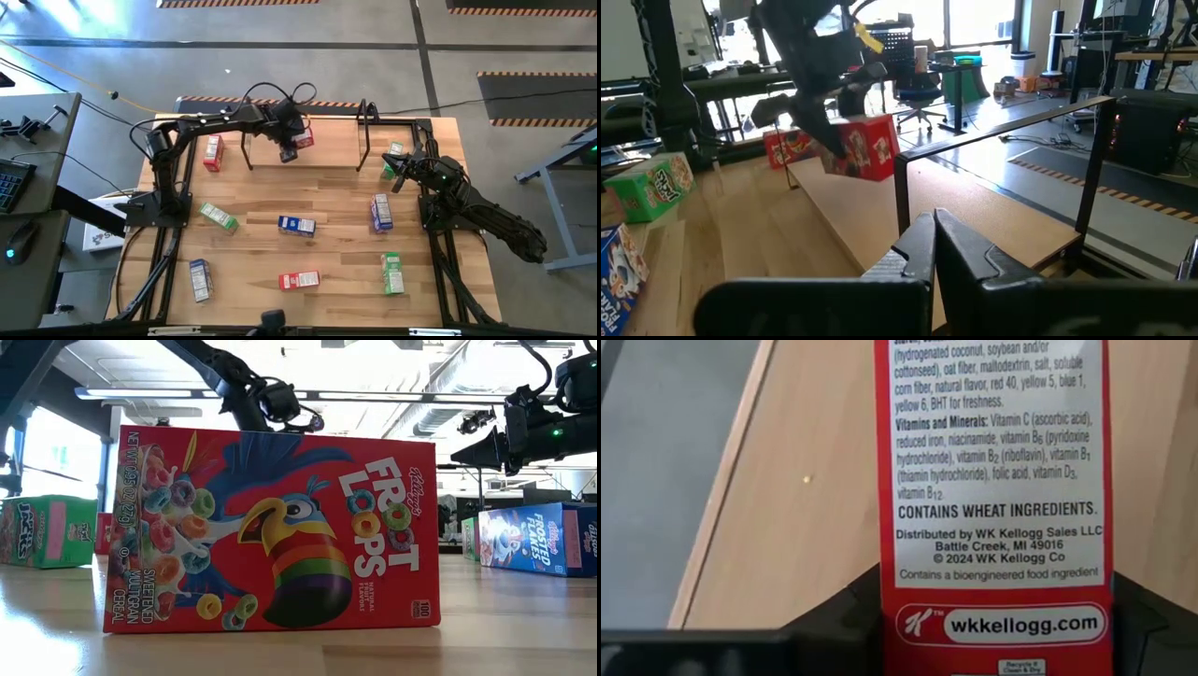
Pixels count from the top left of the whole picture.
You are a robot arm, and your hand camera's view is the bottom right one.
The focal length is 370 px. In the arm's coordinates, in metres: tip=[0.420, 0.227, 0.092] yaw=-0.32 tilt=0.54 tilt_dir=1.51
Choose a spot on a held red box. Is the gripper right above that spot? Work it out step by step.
Held red box: at (995, 483)
Going straight down, the gripper lands at: (989, 561)
Offset right in the picture ≈ 0.005 m
Offset up in the picture ≈ 0.014 m
Picture right, in the arm's axes = (cos(yaw), sin(yaw)) = (cos(-0.32), sin(-0.32)) = (0.949, -0.315)
Picture up, in the arm's axes = (-sin(yaw), cos(yaw)) = (0.315, 0.949)
Move = offset right · picture right + offset up · picture up = 0.005 · (0.949, -0.315) + 0.014 · (0.315, 0.949) = (0.009, 0.012) m
Goal = tip + move = (0.420, 0.227) + (0.009, 0.012) = (0.429, 0.239) m
Distance to move = √(0.009² + 0.012²) = 0.015 m
Lined up (within 0.02 m)? 0.015 < 0.02, so yes
